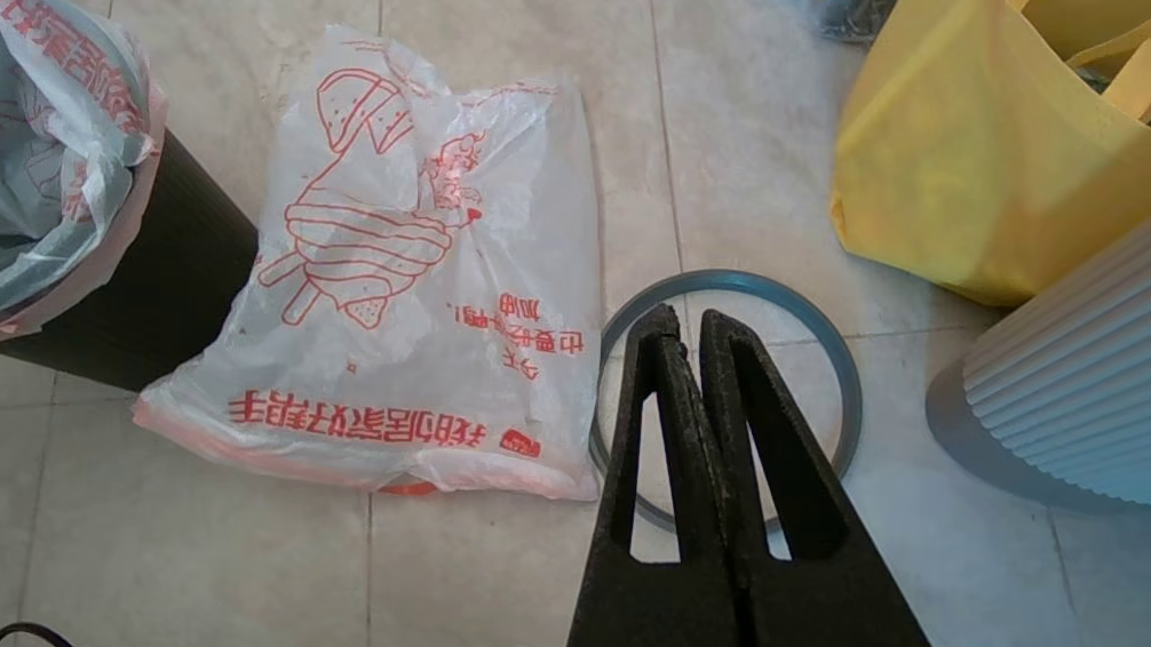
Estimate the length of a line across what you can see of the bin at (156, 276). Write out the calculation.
Actual span ≈ 18.4 cm
Edges: (74, 374), (226, 195)
Span in pixels = √((226 - 74)² + (374 - 195)²) = 235 px
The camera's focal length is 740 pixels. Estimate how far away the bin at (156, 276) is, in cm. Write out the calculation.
Depth = focal length · actual span / span in pixels = 740 · 18.4 / 235 = 57.9 cm
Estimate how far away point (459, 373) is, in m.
0.65
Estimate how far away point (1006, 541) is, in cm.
66.2
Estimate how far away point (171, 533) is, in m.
0.66
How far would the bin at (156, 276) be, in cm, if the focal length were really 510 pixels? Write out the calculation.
Depth = focal length · actual span / span in pixels = 510 · 18.4 / 235 = 39.9 cm
